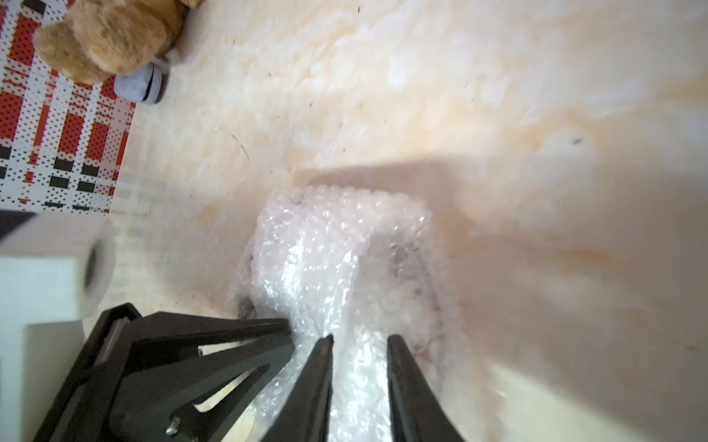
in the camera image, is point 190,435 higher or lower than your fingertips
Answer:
Point 190,435 is lower in the camera image.
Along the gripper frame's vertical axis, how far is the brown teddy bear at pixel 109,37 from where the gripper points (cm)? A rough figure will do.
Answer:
Move the gripper 13 cm up.
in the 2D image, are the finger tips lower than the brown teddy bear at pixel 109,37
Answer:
Yes.
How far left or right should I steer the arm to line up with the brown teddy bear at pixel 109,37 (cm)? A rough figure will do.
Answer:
28 cm left.
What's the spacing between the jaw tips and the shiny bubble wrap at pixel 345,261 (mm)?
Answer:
Close to 41 mm.
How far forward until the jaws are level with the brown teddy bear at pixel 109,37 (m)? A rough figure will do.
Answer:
Looks like 0.27 m.
